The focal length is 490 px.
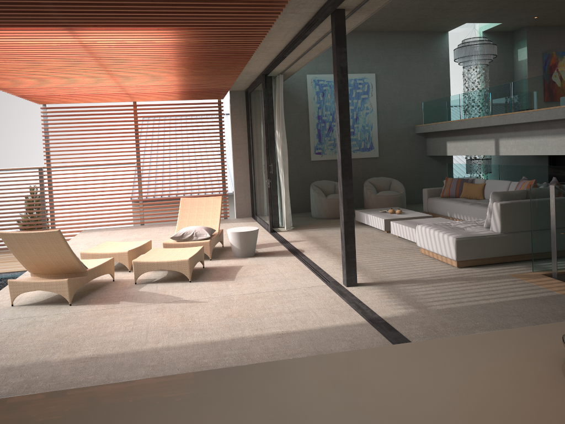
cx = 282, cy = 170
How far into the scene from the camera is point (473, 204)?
849 centimetres

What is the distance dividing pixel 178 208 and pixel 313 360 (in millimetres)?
10150

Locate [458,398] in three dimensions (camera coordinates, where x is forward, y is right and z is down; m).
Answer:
(1.12, 0.40, 0.52)

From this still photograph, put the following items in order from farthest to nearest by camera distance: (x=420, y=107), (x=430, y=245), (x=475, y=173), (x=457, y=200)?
(x=420, y=107), (x=475, y=173), (x=457, y=200), (x=430, y=245)

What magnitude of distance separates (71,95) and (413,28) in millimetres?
7916

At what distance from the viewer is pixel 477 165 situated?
1108 cm

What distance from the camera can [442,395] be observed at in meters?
1.13

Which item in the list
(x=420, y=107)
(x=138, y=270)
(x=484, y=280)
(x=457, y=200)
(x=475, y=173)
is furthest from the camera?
(x=420, y=107)

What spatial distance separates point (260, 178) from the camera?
993 cm

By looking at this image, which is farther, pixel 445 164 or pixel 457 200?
pixel 445 164

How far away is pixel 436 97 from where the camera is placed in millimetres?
12317

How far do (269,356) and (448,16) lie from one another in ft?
31.1

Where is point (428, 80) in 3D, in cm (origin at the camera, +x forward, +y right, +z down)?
(1226, 368, -227)

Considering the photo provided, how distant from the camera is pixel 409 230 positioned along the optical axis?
290 inches

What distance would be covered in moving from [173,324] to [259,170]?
5.87m

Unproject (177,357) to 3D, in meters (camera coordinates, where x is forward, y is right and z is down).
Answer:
(3.67, -0.79, 1.40)

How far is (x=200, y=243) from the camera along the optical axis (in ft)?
22.8

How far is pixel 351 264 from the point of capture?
5229mm

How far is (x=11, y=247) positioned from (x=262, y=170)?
513cm

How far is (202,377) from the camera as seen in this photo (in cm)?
129

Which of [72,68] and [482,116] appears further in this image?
[482,116]

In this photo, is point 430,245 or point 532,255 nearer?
point 532,255

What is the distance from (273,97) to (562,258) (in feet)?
19.3
